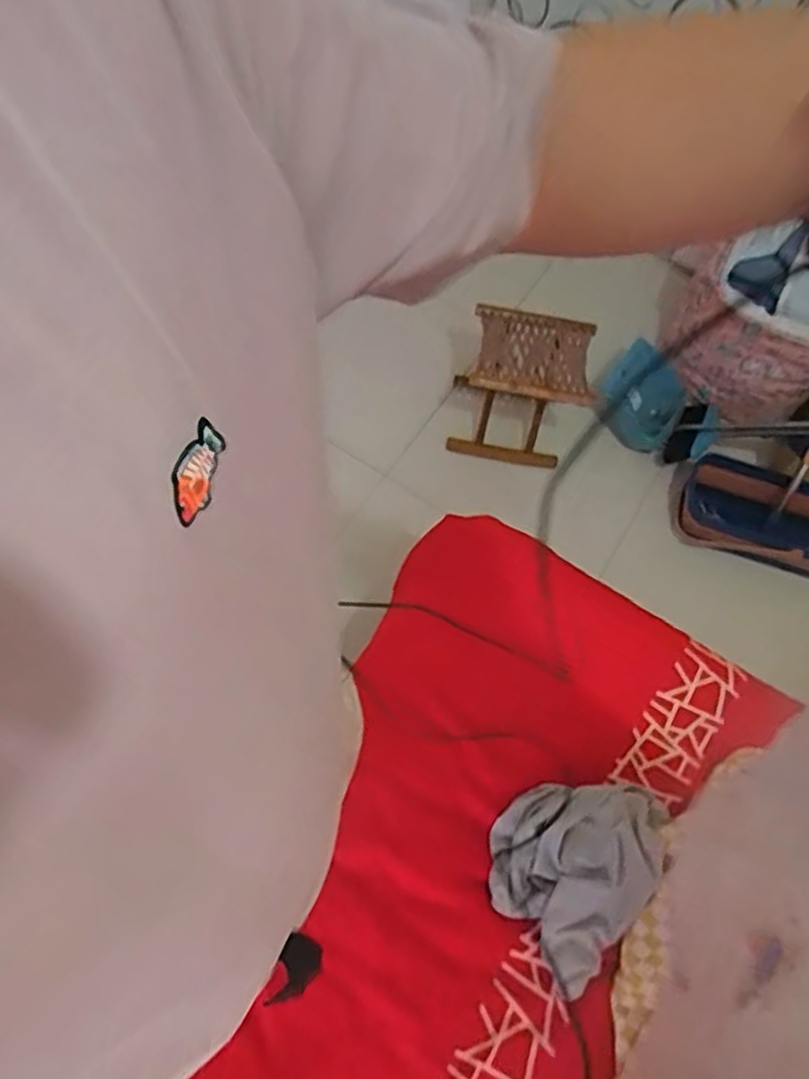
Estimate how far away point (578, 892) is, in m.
0.954
